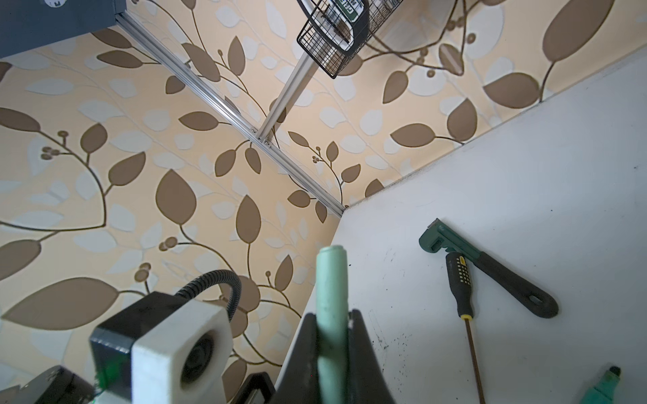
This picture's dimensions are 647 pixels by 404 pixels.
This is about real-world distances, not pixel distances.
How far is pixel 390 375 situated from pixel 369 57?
591 mm

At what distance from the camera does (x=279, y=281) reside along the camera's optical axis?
72.9 centimetres

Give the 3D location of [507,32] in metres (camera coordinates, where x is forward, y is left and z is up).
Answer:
(0.418, -0.324, 0.283)

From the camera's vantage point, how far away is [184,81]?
76.2cm

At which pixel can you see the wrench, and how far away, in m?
(491, 270), 0.310 m

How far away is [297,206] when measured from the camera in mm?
862

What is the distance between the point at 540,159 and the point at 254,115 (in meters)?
0.769

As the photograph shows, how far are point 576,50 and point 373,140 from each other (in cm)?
42.3

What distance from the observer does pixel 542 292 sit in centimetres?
25.4

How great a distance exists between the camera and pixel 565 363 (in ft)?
0.718

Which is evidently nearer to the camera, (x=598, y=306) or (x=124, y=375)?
(x=124, y=375)

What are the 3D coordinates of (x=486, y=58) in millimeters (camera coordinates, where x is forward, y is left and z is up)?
(455, -309, 259)

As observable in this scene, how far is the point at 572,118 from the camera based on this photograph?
37.3cm

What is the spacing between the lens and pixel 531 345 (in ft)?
0.804

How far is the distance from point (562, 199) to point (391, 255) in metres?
0.297

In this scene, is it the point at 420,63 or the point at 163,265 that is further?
the point at 163,265

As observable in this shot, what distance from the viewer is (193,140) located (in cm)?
71.6

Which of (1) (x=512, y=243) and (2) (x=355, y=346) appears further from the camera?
(1) (x=512, y=243)
